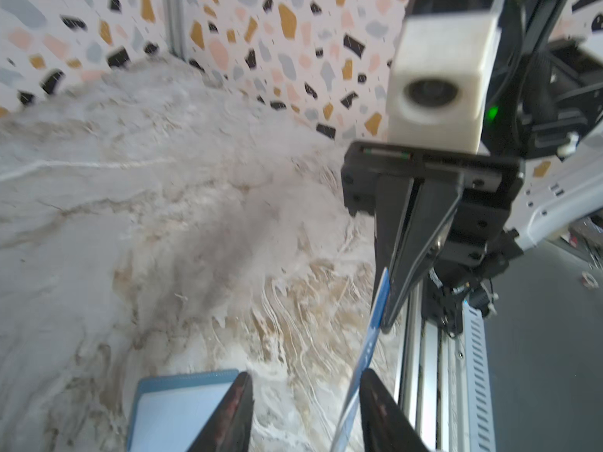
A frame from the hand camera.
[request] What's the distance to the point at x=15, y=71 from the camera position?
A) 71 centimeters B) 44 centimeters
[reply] B
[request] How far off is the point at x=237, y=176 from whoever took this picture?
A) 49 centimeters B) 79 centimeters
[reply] A
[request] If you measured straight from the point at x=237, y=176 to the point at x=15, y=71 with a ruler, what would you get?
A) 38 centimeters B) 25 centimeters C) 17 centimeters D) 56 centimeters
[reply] A
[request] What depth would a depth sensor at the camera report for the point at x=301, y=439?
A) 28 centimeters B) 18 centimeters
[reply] A
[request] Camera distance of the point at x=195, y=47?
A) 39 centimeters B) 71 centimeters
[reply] B
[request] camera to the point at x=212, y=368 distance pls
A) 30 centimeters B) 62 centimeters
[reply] A
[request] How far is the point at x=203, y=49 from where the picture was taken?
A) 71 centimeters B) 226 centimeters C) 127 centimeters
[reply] A
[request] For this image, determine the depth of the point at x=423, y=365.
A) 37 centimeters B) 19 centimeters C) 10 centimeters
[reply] A
